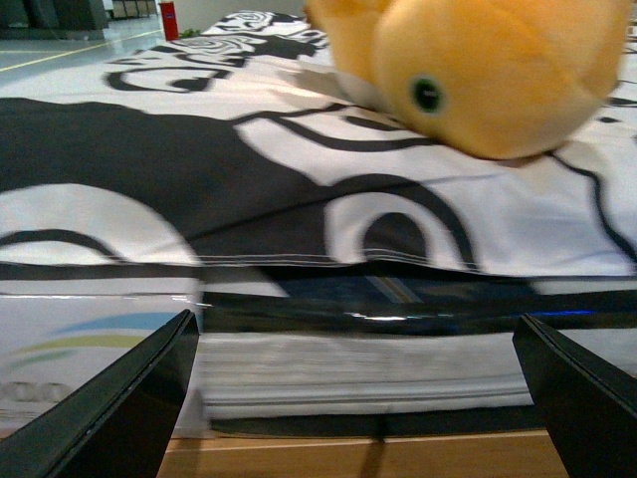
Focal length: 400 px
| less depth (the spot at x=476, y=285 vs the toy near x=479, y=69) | The toy near x=479, y=69 |
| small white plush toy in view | No |
